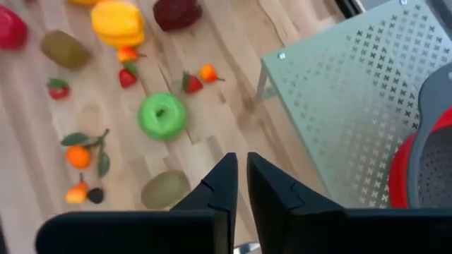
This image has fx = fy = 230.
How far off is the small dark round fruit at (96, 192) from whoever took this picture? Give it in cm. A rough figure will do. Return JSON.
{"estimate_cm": 38}
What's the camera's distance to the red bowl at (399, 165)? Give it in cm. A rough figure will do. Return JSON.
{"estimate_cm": 22}
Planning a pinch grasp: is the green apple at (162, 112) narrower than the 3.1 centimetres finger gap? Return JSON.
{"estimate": false}
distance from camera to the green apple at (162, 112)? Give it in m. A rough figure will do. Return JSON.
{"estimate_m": 0.35}
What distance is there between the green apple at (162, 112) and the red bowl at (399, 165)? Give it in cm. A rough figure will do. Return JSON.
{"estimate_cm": 30}
